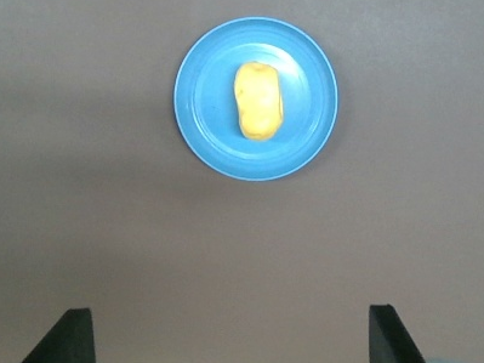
Estimate the left/right move needed to align the gripper with the plate at column 204, row 100. Use a full sentence.
To line the gripper up with the plate at column 204, row 100, it needs to move 0.056 m left.
What distance along the pointing axis separates the jaws from the plate at column 204, row 100? Use a full sentence.
Along the gripper's pointing direction, the plate at column 204, row 100 lies ahead of the fingertips by 0.422 m.
